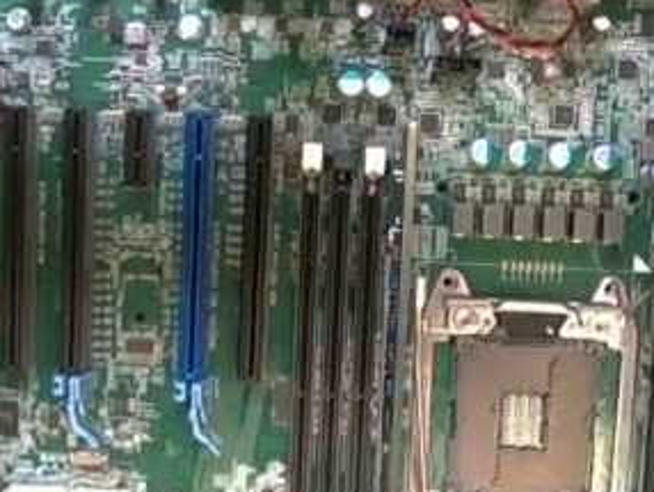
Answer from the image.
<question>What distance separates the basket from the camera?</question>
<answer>I can't tell, because I don't see any basket.</answer>
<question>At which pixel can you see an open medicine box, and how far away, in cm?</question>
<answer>I don't see an open medicine box.</answer>
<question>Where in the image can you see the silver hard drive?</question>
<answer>I can't find the silver hard drive in this picture.</answer>
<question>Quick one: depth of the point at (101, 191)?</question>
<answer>31.2 centimeters.</answer>
